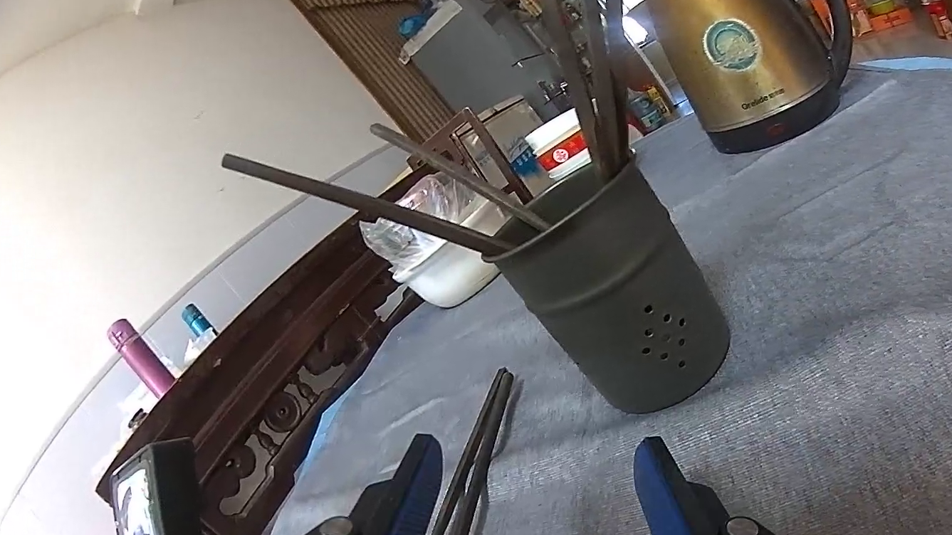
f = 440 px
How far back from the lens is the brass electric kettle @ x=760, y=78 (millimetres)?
293 millimetres

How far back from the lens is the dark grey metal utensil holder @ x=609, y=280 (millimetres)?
159 millimetres

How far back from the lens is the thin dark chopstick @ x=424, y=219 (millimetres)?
175 millimetres

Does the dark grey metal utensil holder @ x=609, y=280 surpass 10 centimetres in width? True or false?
false

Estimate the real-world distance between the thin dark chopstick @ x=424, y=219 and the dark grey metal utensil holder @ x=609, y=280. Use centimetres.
8.0 centimetres

